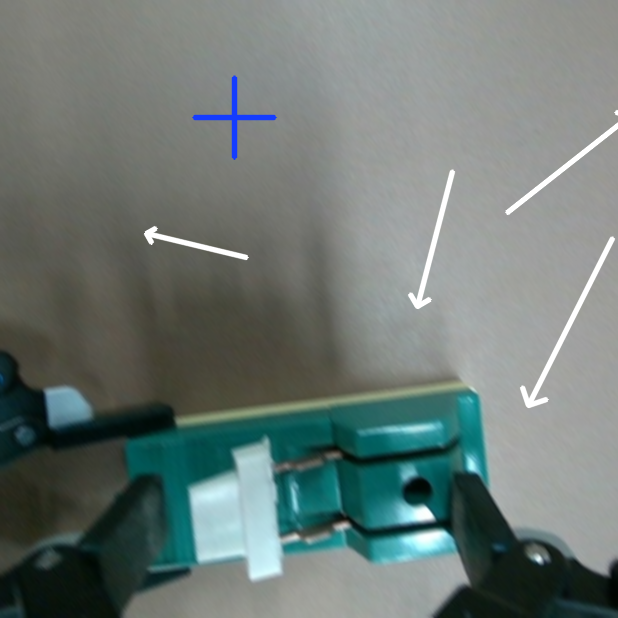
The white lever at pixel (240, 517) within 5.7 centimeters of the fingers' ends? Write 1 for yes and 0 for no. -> 1
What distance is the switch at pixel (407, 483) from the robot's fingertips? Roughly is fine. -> Around 3 centimeters
